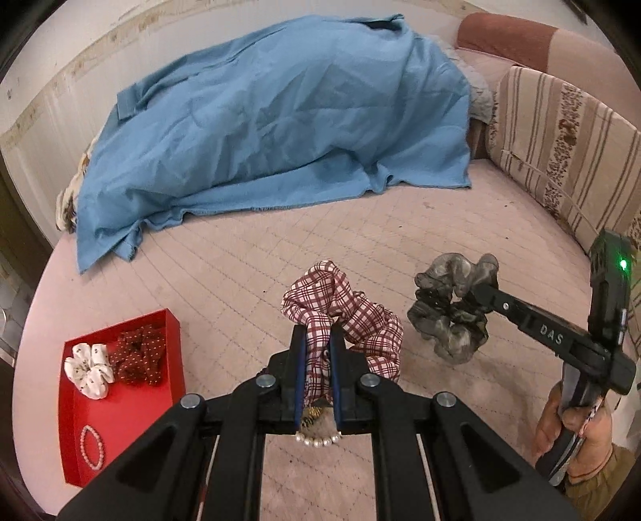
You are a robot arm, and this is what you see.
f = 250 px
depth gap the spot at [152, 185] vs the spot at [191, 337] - 4.2 in
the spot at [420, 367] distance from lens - 9.4 in
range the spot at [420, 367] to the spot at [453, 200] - 13.8 in
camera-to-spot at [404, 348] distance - 10.2 in
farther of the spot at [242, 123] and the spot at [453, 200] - the spot at [453, 200]
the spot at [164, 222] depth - 17.4 in
